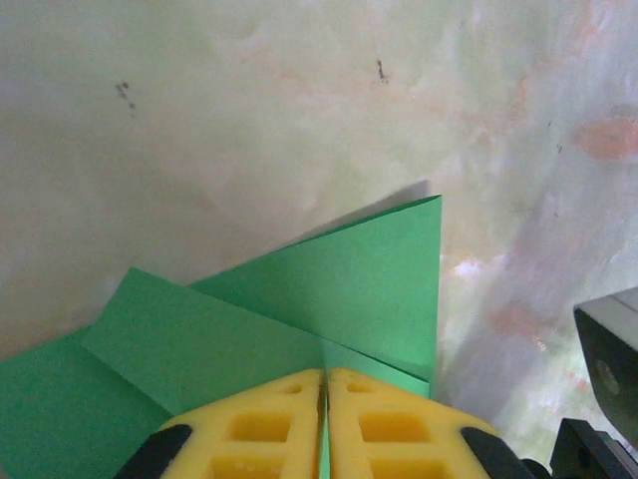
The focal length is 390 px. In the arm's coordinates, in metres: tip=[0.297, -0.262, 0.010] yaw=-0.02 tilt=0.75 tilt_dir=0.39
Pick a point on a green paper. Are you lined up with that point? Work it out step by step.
Green paper: at (357, 284)
Where the gripper would land if lowered straight down: (323, 361)
Gap right in the image ≈ 0.007 m
Gap up in the image ≈ 0.019 m
Image right, in the arm's axes = (cos(yaw), sin(yaw)) = (cos(-0.02), sin(-0.02)) = (1.000, -0.020)
Image up, in the arm's axes = (-sin(yaw), cos(yaw)) = (0.020, 1.000)
Move = gap right × image right + gap up × image up = 0.007 × (1.000, -0.020) + 0.019 × (0.020, 1.000) = (0.007, 0.019) m
Goal = tip + move = (0.297, -0.262) + (0.007, 0.019) = (0.304, -0.243) m
Distance to move = √(0.007² + 0.019²) = 0.02025 m
Lined up (within 0.02 m)? 0.02025 ≥ 0.02, so no
